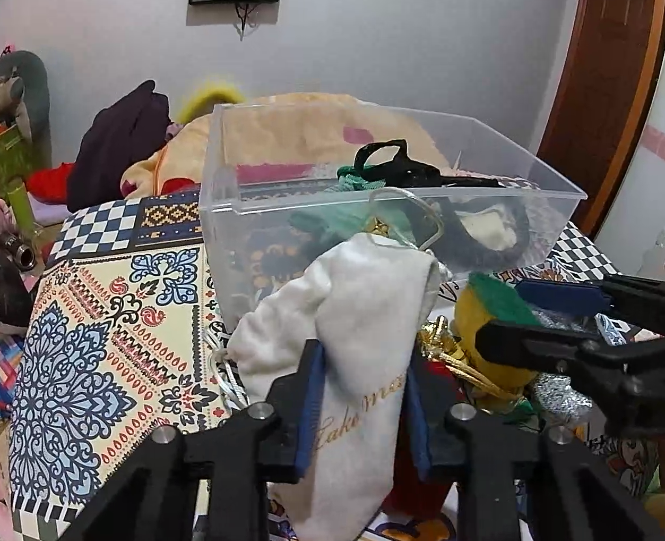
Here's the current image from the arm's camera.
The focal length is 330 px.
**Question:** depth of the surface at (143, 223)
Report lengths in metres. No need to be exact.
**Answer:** 0.23 metres.

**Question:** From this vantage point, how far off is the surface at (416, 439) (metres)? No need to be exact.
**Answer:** 0.08 metres.

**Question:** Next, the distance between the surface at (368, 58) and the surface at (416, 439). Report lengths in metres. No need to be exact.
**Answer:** 1.70 metres.

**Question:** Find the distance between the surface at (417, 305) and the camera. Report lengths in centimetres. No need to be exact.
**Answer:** 11 centimetres.

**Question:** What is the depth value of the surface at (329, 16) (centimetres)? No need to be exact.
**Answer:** 118 centimetres.

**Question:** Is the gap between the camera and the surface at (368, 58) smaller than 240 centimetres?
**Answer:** Yes.

